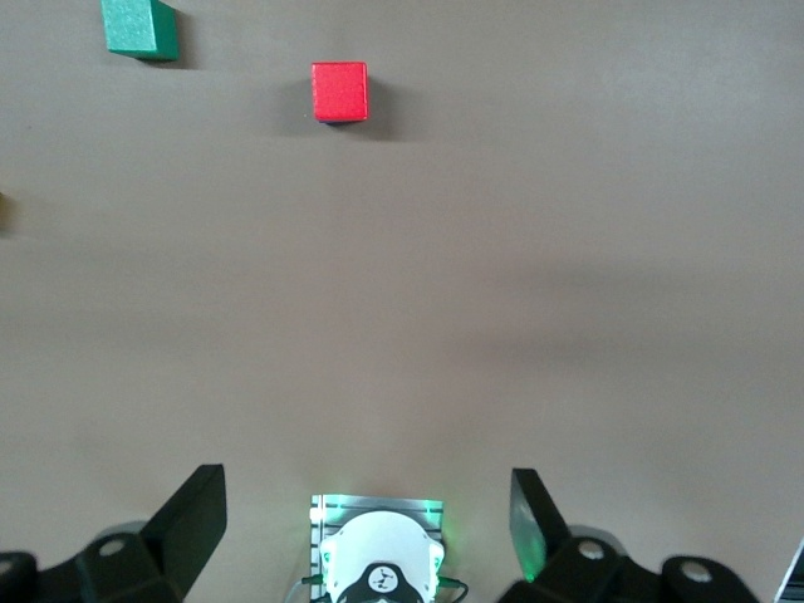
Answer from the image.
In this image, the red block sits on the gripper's left.
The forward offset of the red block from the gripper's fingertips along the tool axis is 32.4 centimeters.
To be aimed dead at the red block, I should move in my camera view up.
